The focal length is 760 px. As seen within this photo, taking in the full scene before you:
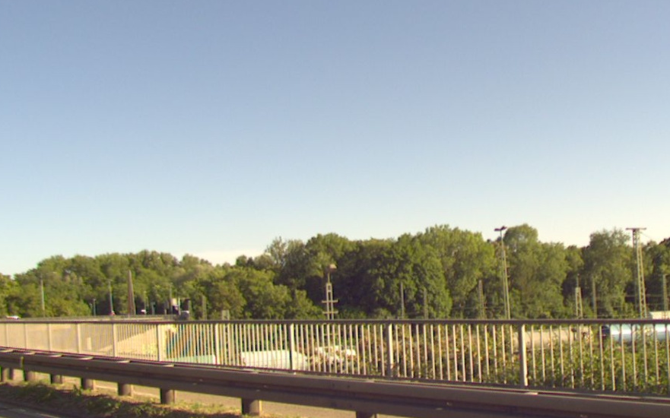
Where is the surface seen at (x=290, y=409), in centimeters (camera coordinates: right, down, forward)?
(-58, 254, 975)

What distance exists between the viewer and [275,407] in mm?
9968

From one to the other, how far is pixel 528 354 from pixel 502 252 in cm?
2909

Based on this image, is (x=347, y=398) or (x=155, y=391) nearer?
(x=347, y=398)

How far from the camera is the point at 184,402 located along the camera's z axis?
416 inches

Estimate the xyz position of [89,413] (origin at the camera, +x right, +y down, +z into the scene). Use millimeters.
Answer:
(-3426, 2799, 10691)

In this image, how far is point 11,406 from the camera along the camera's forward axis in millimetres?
12335

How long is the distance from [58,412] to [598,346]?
305 inches

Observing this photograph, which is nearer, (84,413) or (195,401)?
(195,401)

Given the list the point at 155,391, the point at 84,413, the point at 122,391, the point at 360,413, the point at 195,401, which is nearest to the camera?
the point at 360,413

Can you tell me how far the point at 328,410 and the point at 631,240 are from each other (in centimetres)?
6222

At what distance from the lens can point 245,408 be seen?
9.59 m

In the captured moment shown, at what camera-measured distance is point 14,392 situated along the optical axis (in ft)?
43.9

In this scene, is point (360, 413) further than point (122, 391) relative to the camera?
No

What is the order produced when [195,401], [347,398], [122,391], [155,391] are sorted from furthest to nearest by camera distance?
[155,391] > [122,391] > [195,401] > [347,398]

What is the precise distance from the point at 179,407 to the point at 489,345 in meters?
4.35

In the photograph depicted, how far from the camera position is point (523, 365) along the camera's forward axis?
11195mm

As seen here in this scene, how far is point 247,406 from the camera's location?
29.6 feet

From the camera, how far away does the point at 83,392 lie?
11.9 metres

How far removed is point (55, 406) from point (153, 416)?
2770mm

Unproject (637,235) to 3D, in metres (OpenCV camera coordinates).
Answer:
(26.80, 2.22, 65.39)

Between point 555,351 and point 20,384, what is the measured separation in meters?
9.39

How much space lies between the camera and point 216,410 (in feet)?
30.5
